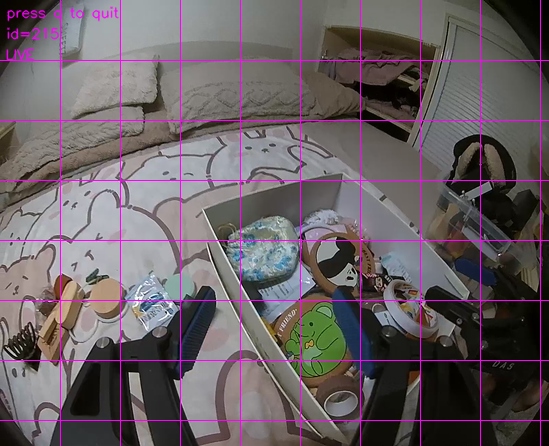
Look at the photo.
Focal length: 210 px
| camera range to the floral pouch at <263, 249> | 26.4 centimetres. |
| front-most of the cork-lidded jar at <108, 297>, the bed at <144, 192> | The cork-lidded jar. |
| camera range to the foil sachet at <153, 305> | 25.9 centimetres. |
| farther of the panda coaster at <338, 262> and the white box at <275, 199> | The white box. |
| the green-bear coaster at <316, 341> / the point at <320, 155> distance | 57.8 centimetres. |
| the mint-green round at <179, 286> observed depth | 28.8 centimetres. |
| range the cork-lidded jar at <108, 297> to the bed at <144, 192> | 28.1 centimetres. |
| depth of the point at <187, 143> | 61.8 centimetres. |
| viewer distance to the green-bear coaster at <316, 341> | 18.7 centimetres. |
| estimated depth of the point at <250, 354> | 24.4 centimetres. |
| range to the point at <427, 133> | 73.1 centimetres. |
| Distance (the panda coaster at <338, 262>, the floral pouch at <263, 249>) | 9.9 centimetres. |
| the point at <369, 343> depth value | 6.9 centimetres. |
